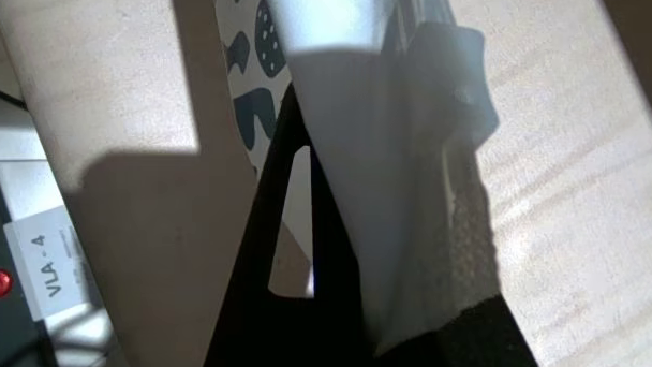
**How much distance lies between the point at (523, 178) and the point at (175, 1), point to point?
[a] 11 inches
[b] 21 inches
[c] 5 inches
[d] 3 inches**
[c]

**how much further back is the point at (71, 270) compared to the point at (145, 279)
[a] 54 inches
[b] 11 inches
[c] 32 inches
[d] 18 inches**
[d]

**how far is the point at (97, 146) from the point at (539, 166) in real life
[a] 12 inches
[b] 6 inches**
[b]

**Would you say the point at (97, 146) lies more than 5 inches from where the camera is?
[a] Yes
[b] No**
[a]

